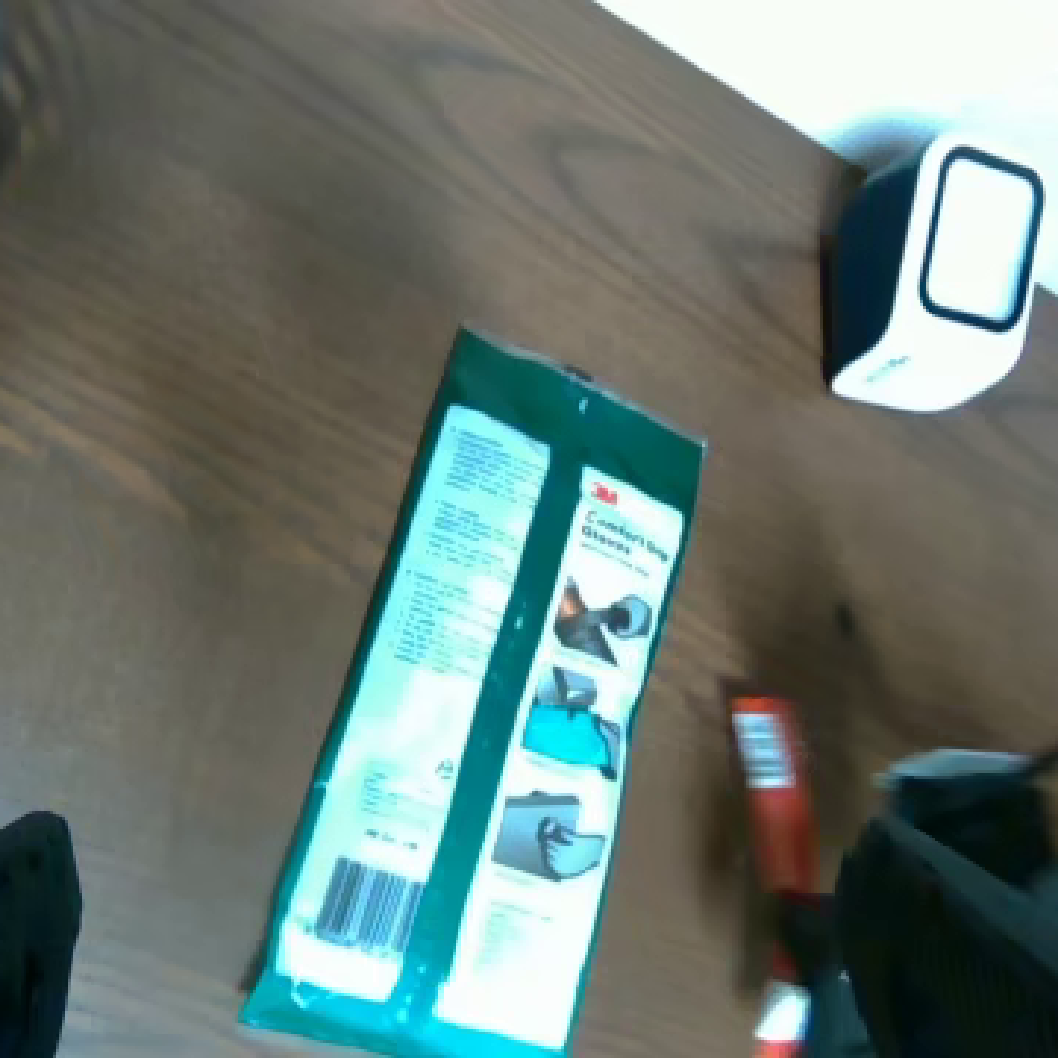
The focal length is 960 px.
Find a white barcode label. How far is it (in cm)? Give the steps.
Pixel: (368, 909)
Opposite edges: (328, 896), (411, 924)
Apparent span = √((411 − 328)² + (924 − 896)²) = 88 px
Physical span ≈ 3.5 cm
Distance = focal length × physical span ÷ apparent span = 960 × 3.5 ÷ 88 = 38.2 cm
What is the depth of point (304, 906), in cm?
36.0
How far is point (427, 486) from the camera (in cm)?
41.4
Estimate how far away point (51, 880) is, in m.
0.093
